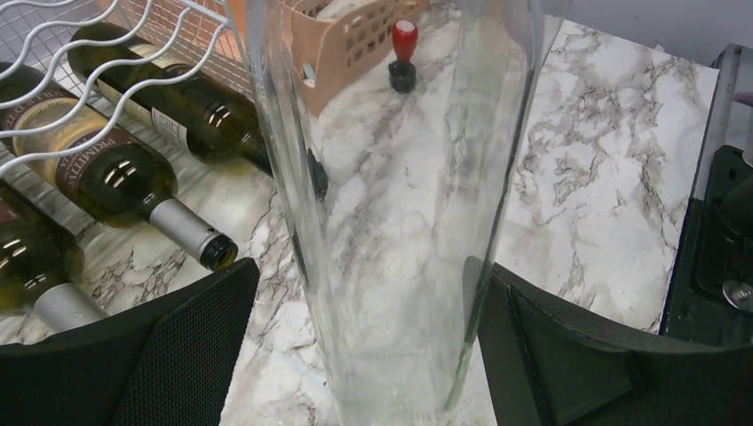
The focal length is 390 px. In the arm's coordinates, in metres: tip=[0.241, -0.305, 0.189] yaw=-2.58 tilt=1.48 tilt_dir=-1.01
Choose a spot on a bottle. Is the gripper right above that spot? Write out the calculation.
Bottle: pixel (116, 177)
Going straight down, the gripper lands at: (363, 373)
Offset right in the image ≈ -0.191 m
Offset up in the image ≈ 0.123 m
Image right, in the arm's axes = (cos(yaw), sin(yaw)) = (cos(-2.58), sin(-2.58)) = (-0.846, -0.533)
Image up, in the arm's axes = (-sin(yaw), cos(yaw)) = (0.533, -0.846)
Move = offset right × image right + offset up × image up = -0.191 × (-0.846, -0.533) + 0.123 × (0.533, -0.846) = (0.227, -0.002) m
New position = tip + move = (0.241, -0.305) + (0.227, -0.002) = (0.468, -0.307) m
Distance to move = √(0.227² + (-0.002)²) = 0.227 m
Lined up (within 0.02 m)? 0.227 ≥ 0.02, so no
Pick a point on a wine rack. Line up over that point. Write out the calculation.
Wine rack: pixel (197, 42)
Going straight down, the gripper lands at: (363, 373)
Offset right in the image ≈ -0.196 m
Offset up in the image ≈ 0.346 m
Image right, in the arm's axes = (cos(yaw), sin(yaw)) = (cos(-2.58), sin(-2.58)) = (-0.846, -0.533)
Image up, in the arm's axes = (-sin(yaw), cos(yaw)) = (0.533, -0.846)
Move = offset right × image right + offset up × image up = -0.196 × (-0.846, -0.533) + 0.346 × (0.533, -0.846) = (0.350, -0.188) m
New position = tip + move = (0.241, -0.305) + (0.350, -0.188) = (0.591, -0.493) m
Distance to move = √(0.350² + (-0.188)²) = 0.397 m
Lined up already (within 0.02 m)? 0.397 ≥ 0.02, so no
